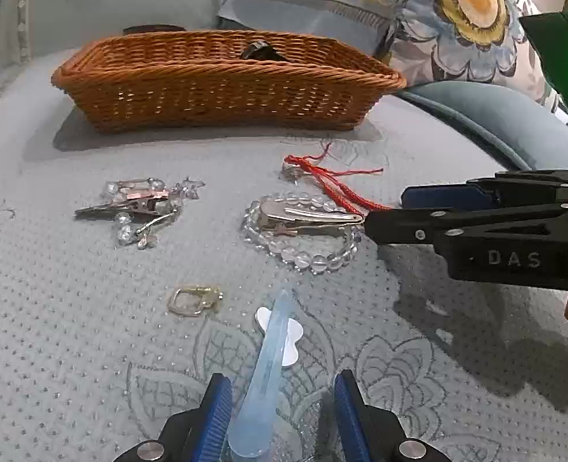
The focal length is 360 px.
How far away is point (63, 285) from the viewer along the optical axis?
14.3cm

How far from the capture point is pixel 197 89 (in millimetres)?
250

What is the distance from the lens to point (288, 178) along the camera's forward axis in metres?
0.236

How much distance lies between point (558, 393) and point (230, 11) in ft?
3.955

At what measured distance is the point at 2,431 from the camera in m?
0.086

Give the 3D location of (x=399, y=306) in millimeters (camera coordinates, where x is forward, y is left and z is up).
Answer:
(162, -56, -35)

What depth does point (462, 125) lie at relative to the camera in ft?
1.577

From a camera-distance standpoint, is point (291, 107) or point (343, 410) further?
point (291, 107)

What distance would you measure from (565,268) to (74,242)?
221 mm

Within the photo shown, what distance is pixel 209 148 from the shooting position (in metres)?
0.257

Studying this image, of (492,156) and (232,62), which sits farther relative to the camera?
(492,156)

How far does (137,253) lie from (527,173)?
22.2cm

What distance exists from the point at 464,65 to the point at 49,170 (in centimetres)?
59.1

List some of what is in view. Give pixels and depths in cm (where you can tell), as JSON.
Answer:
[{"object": "gold ring", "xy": [193, 300]}, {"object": "silver clip", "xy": [306, 215], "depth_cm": 19.5}, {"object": "bead bracelet", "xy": [315, 253]}, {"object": "blue clip", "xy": [265, 369], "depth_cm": 12.5}, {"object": "bed", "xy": [13, 352], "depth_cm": 11.3}]

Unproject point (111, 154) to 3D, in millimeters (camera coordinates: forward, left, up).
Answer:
(241, 127, 61)

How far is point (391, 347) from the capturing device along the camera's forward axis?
5.60 inches

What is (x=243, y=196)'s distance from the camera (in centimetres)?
21.2

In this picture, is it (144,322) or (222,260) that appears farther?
(222,260)
